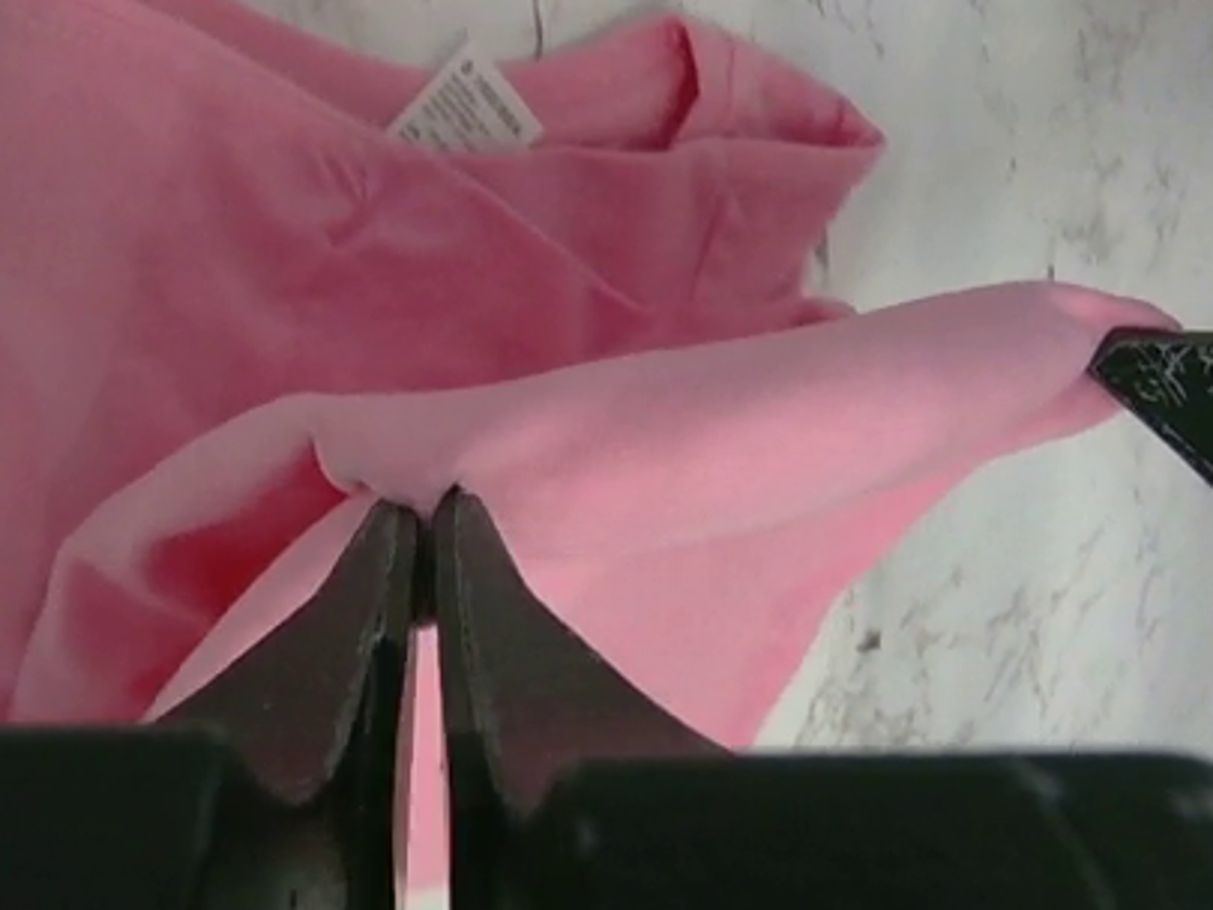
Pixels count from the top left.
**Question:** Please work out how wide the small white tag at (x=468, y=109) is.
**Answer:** 2.5cm

